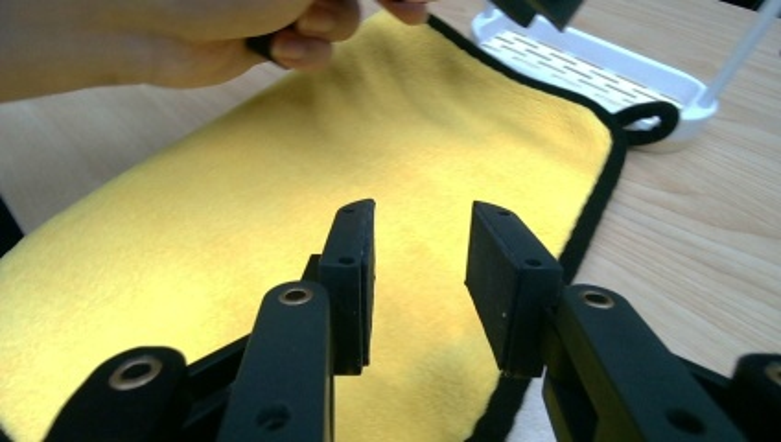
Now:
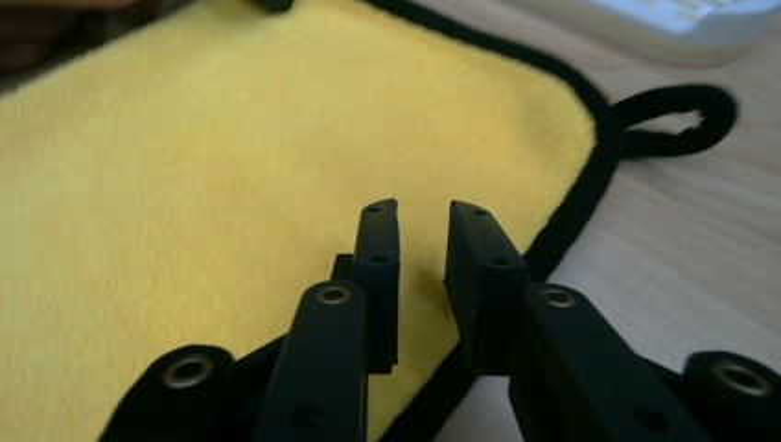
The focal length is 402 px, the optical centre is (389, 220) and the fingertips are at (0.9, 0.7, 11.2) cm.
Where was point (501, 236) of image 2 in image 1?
[531, 237]
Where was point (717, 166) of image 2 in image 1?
[675, 219]
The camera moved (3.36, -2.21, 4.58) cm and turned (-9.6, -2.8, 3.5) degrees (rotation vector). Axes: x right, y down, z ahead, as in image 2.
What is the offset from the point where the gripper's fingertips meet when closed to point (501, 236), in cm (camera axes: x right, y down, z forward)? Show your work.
In image 1: (531, 237)
Lens distortion: small
With the camera's turn undone = (531, 237) rotated by (9.6, 2.8, -3.5) degrees = (554, 159)
Disparity in y = 159 − 236 = -77 px
Pixels from centre = 159 − 220 = -61 px
Depth = (focal length × move down − pixels from centre × move ahead) ÷ disparity = (402 × (-2.21) − (-61) × 4.58) ÷ (-77) = (-888.42 − (-279.38)) ÷ (-77) = -609.04 ÷ (-77) = 7.9 cm
Right of the camera = (x − centre x) × depth ÷ focal length = (501 − 389) × 7.9 ÷ 402 = 2.2 cm
Down from the camera = (y − centre y) × depth ÷ focal length = (236 − 220) × 7.9 ÷ 402 = 0.3 cm
From the fingertips = (right, down, depth) − fingertips = (2.2, 0.3, 7.9) − (0.9, 0.7, 11.2) = (1.3, -0.4, -3.3) cm
Between the fingers? maybe
